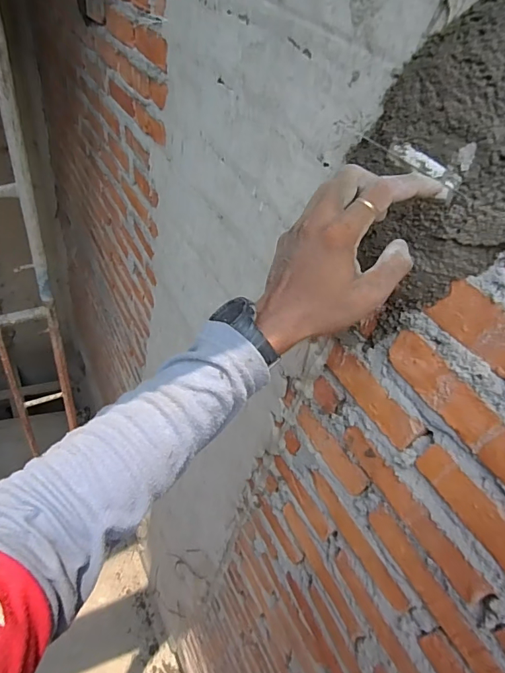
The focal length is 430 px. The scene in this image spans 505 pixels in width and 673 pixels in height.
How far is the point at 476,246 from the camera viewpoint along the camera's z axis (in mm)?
356

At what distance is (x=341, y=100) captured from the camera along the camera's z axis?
1.400 feet

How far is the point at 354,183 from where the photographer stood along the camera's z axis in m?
0.328

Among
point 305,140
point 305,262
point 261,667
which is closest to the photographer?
point 305,262

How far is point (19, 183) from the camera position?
40.98 inches

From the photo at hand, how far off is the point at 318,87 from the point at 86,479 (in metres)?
0.428

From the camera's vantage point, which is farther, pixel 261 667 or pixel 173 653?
pixel 173 653

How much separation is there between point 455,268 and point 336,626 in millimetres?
598

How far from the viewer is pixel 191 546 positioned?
133.0cm

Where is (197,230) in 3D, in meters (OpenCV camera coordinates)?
(-0.109, -0.195, 0.777)

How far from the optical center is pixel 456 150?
335mm

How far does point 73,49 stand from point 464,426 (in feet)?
4.877

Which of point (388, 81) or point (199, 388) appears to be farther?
point (388, 81)

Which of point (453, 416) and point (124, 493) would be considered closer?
point (124, 493)

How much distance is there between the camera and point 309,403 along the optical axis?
0.607m

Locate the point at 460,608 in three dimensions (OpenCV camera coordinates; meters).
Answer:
(0.204, 0.277, 0.473)

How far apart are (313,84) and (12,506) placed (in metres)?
0.471

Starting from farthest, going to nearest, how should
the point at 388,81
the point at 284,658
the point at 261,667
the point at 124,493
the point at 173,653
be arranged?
the point at 173,653 > the point at 261,667 > the point at 284,658 > the point at 388,81 > the point at 124,493

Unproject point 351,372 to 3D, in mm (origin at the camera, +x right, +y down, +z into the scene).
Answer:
(109, 42, 520)

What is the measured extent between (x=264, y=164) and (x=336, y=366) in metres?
0.274

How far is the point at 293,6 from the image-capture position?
1.480 feet

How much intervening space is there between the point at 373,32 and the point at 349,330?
280 mm

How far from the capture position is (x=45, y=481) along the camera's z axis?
0.266 metres
